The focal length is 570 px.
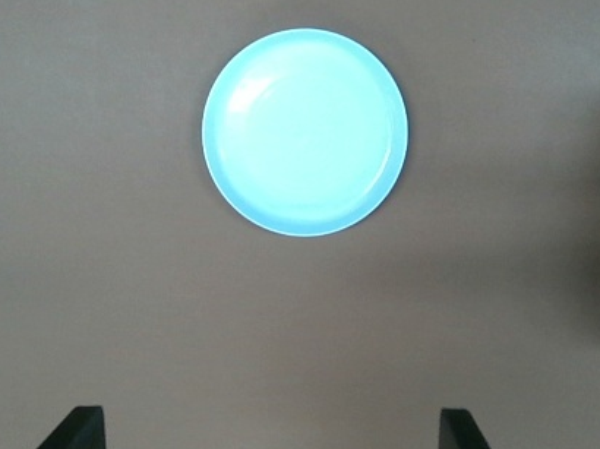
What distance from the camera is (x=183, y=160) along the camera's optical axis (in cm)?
53.8

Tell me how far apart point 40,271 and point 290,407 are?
287mm

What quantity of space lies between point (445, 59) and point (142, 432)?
0.480 metres

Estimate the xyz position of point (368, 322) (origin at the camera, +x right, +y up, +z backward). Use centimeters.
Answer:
(6.7, -9.7, -55.9)

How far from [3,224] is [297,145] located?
0.301 meters

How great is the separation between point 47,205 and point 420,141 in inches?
14.32

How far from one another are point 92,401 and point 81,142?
0.267 meters

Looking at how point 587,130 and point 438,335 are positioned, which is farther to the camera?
point 438,335

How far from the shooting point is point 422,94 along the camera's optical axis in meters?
0.516

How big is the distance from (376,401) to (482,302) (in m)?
0.146

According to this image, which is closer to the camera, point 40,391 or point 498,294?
point 498,294

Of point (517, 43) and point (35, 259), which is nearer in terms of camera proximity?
point (517, 43)

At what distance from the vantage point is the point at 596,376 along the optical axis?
55.7 cm

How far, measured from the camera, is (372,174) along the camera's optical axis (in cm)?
52.4

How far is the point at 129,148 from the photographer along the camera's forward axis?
539mm

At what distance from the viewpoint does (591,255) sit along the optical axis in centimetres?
53.5

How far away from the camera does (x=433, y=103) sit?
0.517 metres

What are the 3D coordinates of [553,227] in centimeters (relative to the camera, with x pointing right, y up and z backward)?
(24.0, -0.3, -53.2)

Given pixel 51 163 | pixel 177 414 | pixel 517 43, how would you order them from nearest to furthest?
pixel 517 43
pixel 51 163
pixel 177 414

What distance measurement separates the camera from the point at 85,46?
20.60 inches

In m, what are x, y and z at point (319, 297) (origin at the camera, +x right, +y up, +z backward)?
(0.020, -0.072, -0.557)

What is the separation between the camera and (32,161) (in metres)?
0.547

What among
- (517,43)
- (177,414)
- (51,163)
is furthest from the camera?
(177,414)
